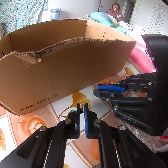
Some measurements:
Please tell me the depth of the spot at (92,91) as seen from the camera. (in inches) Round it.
7 inches

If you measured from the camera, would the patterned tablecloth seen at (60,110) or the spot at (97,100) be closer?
the patterned tablecloth seen at (60,110)

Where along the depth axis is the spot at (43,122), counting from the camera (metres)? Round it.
0.11 metres

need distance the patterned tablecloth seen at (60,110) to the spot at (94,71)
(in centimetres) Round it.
9 centimetres

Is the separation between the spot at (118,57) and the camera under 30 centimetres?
yes

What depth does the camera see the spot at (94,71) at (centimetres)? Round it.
14 centimetres

